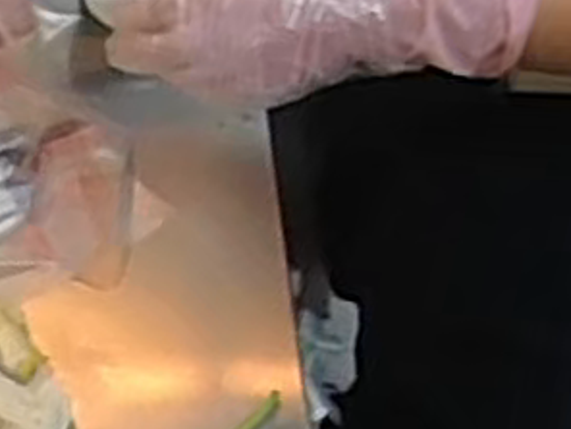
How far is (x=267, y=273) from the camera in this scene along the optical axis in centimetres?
104.4

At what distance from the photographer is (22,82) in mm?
937

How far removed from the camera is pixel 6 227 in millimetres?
897

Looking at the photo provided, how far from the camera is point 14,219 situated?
90.1 cm

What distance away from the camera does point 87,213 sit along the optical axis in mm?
907

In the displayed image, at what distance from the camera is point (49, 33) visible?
3.224 ft

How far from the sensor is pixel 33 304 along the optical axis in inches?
33.67

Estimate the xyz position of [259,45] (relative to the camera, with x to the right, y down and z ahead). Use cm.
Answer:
(-1.4, -8.7, 67.7)

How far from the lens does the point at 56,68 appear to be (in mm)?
1005

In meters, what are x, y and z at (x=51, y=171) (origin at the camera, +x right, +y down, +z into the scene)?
(-0.165, -0.031, 0.914)

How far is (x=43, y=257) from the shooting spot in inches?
35.24

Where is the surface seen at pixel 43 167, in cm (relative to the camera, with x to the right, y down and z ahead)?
(-17.1, -3.3, 91.5)
